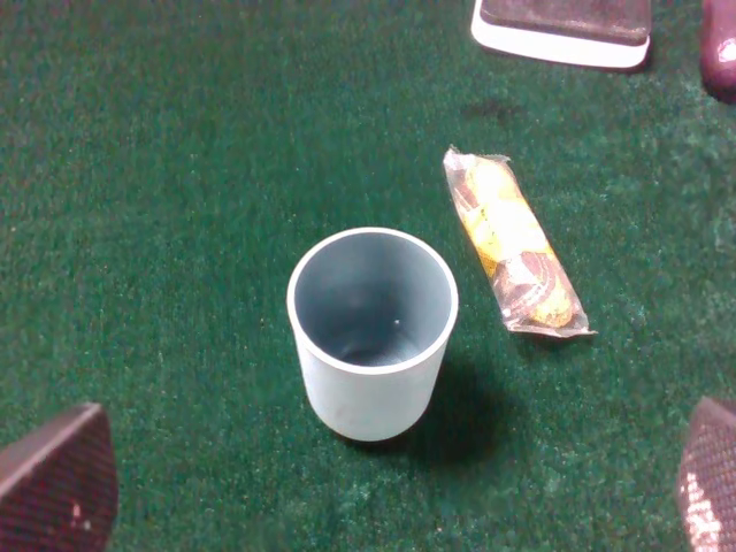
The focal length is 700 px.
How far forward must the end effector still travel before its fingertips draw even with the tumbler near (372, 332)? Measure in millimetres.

238mm

